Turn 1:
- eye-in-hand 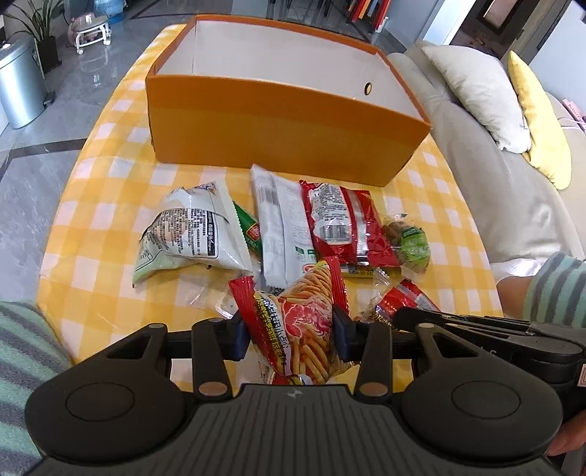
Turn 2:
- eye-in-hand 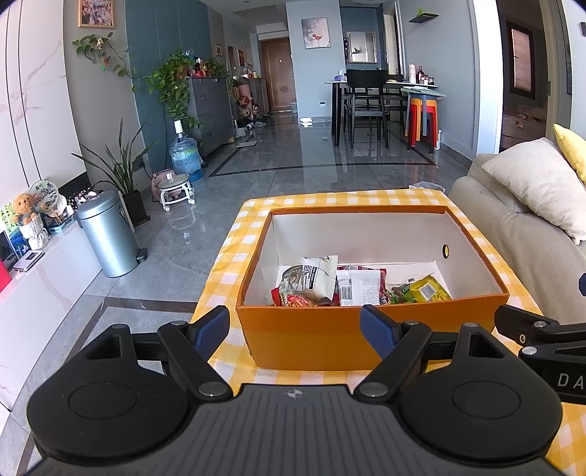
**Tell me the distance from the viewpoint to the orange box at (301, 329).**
26.2 cm

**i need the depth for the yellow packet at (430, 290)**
33.0 cm

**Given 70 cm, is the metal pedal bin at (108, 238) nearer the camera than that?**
Nope

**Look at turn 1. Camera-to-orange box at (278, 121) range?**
24.3 cm

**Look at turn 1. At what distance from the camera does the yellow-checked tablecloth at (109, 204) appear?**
23.7 cm

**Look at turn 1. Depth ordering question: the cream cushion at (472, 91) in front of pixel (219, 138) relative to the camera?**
Nope

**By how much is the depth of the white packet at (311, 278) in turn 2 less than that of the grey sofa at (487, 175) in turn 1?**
13.9 cm

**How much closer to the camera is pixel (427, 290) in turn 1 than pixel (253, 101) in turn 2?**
450.8 cm

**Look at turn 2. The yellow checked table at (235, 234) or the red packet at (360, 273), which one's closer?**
The red packet

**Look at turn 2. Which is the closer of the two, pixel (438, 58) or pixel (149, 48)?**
Pixel (149, 48)

